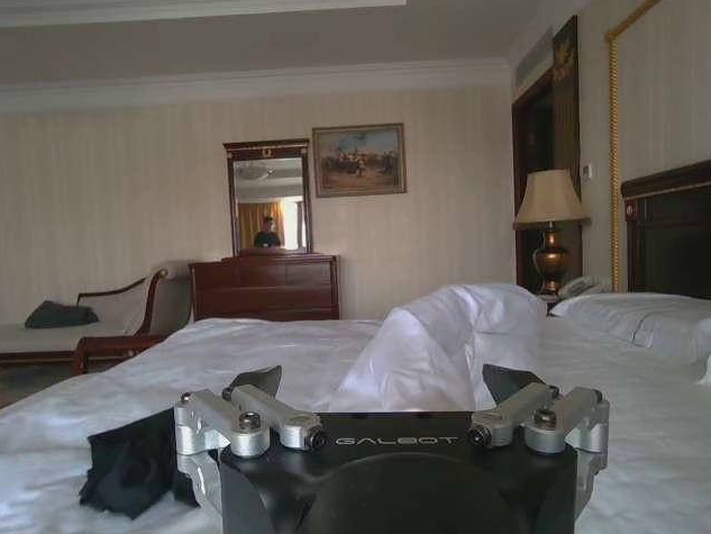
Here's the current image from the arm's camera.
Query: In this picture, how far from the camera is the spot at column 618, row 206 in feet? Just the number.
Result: 7.3
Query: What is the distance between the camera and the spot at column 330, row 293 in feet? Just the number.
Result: 11.2
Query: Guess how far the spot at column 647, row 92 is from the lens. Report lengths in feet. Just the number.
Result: 6.5
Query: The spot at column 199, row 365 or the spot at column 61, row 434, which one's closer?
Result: spot at column 61, row 434
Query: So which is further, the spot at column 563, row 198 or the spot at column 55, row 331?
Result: spot at column 55, row 331
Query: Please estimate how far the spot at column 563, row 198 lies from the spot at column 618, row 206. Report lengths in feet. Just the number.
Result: 0.9
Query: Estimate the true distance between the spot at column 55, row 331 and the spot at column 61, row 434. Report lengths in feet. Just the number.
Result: 10.3
